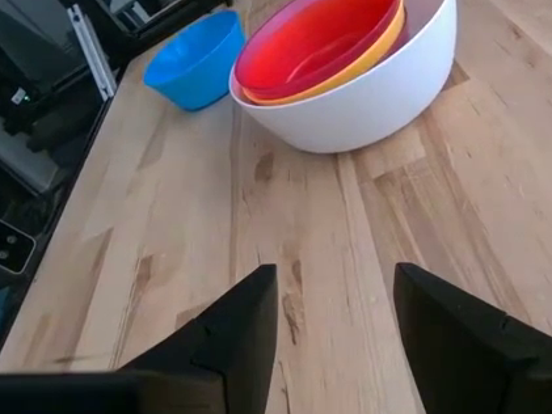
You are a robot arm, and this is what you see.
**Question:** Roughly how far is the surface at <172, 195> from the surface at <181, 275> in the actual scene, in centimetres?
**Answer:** approximately 9.5 centimetres

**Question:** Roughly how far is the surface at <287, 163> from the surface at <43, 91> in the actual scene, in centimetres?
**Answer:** approximately 66.6 centimetres

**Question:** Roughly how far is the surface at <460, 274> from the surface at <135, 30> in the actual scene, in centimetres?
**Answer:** approximately 69.1 centimetres

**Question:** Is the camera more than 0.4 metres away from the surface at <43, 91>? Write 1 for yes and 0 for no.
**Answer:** 1

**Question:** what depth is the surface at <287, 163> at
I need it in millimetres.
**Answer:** approximately 313 millimetres

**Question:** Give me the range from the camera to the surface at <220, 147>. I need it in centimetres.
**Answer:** approximately 37.7 centimetres

